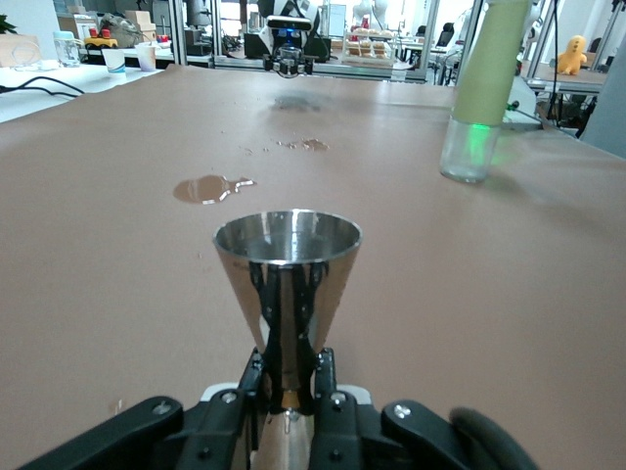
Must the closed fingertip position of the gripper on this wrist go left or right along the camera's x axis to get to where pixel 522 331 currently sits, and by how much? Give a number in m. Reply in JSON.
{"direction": "right", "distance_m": 0.167}

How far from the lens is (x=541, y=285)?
34.2 centimetres

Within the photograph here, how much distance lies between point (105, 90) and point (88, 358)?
1.005m

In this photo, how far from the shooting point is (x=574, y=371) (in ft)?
0.833

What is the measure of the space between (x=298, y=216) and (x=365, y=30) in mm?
2531

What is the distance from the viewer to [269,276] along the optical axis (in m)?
0.098

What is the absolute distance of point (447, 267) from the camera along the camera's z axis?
0.357 meters

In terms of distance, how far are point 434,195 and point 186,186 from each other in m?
0.328

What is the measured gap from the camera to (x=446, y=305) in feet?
1.009

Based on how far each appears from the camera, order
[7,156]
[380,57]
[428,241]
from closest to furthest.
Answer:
[428,241], [7,156], [380,57]

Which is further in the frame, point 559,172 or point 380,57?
point 380,57

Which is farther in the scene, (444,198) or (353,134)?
(353,134)

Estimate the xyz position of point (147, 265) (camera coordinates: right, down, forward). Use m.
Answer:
(-0.147, 0.023, 0.328)

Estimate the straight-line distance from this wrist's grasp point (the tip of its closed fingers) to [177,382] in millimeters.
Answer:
98

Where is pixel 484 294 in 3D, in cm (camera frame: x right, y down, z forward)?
(14.5, 4.7, 32.4)

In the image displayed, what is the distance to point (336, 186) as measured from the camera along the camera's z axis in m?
0.519

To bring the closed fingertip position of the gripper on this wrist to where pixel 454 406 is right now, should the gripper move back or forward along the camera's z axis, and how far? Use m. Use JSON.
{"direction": "forward", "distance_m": 0.059}

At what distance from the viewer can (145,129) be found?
70.1cm

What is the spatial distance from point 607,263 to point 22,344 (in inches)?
20.03

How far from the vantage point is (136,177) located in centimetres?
49.9

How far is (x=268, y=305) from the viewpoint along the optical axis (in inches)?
4.08

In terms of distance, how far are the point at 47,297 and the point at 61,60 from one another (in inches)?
60.62

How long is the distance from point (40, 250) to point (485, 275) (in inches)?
15.96

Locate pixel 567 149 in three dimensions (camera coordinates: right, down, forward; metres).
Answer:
(0.525, -0.187, 0.783)

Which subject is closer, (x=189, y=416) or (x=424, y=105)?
(x=189, y=416)

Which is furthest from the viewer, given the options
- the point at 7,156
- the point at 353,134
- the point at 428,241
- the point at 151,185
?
the point at 353,134

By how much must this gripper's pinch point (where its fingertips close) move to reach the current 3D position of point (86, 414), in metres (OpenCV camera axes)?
(-0.114, 0.033, 0.040)
